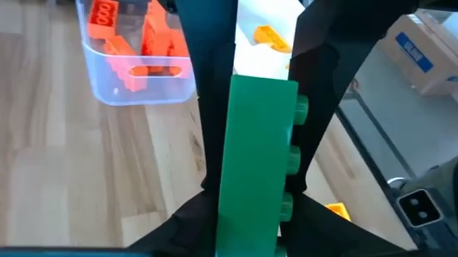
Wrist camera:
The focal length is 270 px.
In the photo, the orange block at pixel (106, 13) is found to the left of the gripper.
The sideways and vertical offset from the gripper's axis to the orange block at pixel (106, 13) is 17.8cm to the left and 10.8cm up.
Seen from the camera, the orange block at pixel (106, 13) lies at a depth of 35.7cm.
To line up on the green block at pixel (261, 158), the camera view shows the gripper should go up.
